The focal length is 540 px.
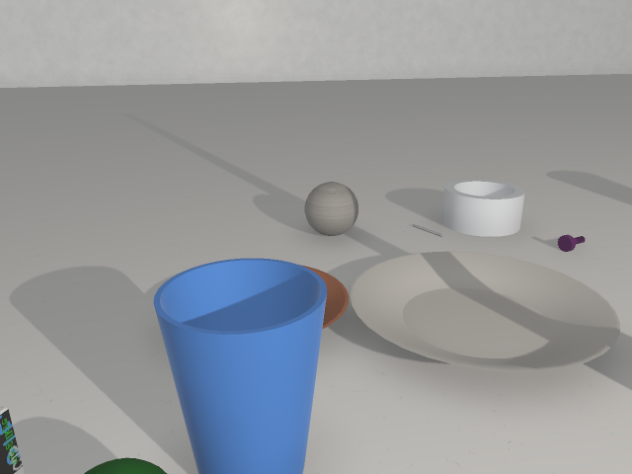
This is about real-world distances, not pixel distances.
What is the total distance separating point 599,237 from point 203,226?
498mm

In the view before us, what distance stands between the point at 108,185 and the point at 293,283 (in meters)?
0.707

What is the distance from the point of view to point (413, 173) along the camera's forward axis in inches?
38.51

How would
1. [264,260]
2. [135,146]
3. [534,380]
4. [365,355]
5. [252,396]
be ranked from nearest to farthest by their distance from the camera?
[252,396] → [264,260] → [534,380] → [365,355] → [135,146]

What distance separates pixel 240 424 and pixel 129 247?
43.1 cm

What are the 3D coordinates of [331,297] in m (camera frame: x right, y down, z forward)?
(0.014, 0.054, 0.474)

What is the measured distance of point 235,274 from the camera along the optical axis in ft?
1.016

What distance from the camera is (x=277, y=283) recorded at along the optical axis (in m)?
0.309

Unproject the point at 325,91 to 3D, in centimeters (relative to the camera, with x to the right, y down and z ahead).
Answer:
(4.4, -69.1, 254.1)

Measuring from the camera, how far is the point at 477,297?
0.498 meters

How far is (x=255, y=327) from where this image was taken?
1.045 feet

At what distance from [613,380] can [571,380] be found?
3.0 cm

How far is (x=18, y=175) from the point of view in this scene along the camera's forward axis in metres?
0.983

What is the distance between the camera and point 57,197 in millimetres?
844

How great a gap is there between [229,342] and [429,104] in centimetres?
191.9

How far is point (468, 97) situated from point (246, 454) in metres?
2.201

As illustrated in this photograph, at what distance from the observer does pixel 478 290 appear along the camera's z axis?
1.678 ft

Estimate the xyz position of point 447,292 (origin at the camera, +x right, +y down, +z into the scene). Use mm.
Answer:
(125, 53, 508)

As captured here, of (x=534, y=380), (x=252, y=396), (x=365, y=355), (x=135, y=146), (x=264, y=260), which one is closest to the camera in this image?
(x=252, y=396)

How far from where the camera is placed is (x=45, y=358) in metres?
0.414

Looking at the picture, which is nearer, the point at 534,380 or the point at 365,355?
the point at 534,380

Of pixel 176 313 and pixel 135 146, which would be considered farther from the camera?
pixel 135 146
